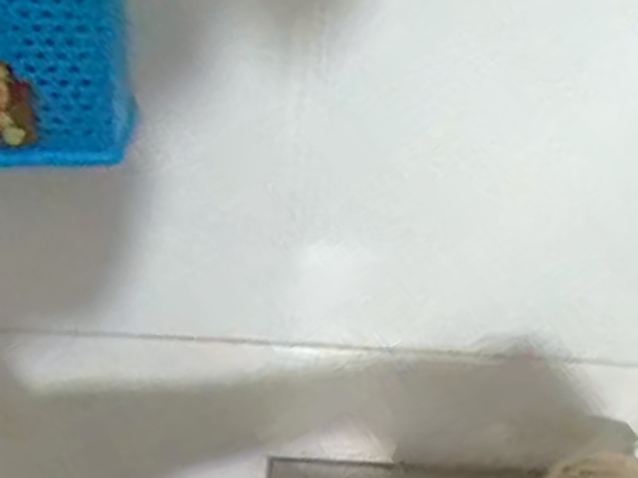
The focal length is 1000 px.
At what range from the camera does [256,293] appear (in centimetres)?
62.2

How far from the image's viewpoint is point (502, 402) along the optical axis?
0.69 m

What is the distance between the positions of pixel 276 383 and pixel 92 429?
0.14 metres

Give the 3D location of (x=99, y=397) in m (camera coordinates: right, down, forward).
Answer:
(-0.150, 0.108, 0.672)

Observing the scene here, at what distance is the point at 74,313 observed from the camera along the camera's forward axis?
2.039 ft

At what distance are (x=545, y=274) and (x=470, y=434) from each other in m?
0.14

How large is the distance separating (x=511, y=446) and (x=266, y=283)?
0.746ft

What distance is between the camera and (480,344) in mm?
662

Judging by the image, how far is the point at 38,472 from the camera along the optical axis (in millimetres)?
711

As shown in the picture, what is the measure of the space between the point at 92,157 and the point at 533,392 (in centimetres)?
35.7

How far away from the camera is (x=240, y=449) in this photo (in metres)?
0.71

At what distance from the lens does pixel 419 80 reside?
52.5cm

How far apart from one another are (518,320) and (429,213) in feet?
0.35

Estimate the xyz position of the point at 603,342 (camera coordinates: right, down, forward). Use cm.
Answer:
(18.1, 6.6, 65.8)

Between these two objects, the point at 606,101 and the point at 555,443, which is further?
the point at 555,443

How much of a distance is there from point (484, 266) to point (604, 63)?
150 mm

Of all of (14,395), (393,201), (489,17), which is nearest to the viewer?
(489,17)

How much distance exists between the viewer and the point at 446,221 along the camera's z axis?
60.3 centimetres

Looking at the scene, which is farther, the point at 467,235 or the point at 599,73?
the point at 467,235

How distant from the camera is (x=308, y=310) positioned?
2.086 feet

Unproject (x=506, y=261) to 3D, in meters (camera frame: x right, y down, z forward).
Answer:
(0.114, 0.013, 0.625)

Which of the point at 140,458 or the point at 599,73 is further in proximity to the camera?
the point at 140,458

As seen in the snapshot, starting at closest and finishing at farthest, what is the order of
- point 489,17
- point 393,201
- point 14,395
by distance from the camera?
point 489,17 < point 393,201 < point 14,395
